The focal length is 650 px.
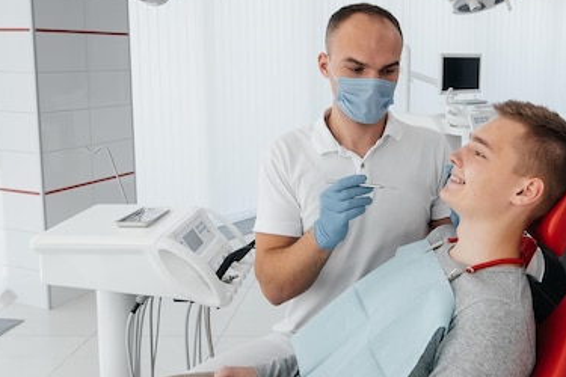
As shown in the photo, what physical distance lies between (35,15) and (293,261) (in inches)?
84.1

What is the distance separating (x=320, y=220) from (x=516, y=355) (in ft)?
1.70

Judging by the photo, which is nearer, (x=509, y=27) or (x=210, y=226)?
(x=210, y=226)

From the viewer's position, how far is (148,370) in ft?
8.51

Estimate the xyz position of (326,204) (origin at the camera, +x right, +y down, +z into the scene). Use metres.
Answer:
(0.09, 0.03, 1.39)

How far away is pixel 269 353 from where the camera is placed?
155 centimetres

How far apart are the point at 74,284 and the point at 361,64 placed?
863 mm

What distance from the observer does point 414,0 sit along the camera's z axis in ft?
19.9

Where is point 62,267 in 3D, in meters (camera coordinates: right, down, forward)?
(-0.52, 0.19, 1.57)

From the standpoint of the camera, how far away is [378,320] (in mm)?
1229

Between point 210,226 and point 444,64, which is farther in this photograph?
point 444,64

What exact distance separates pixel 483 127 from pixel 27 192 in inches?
98.3

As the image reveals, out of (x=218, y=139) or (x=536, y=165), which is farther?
(x=218, y=139)

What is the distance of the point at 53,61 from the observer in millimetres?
3135

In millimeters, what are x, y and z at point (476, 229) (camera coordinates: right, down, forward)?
(379, 81, 1264)

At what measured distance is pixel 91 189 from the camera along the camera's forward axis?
3.42 metres

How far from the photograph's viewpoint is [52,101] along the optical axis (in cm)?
315

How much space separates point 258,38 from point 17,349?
2.92m

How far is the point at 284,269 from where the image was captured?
1511 millimetres

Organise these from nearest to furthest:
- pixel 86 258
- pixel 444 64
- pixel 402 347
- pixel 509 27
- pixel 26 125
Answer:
pixel 402 347 → pixel 86 258 → pixel 26 125 → pixel 444 64 → pixel 509 27

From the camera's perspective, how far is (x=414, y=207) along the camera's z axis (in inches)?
63.2

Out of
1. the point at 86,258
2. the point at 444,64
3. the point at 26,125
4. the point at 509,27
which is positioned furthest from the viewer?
the point at 509,27

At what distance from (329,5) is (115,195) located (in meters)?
2.84
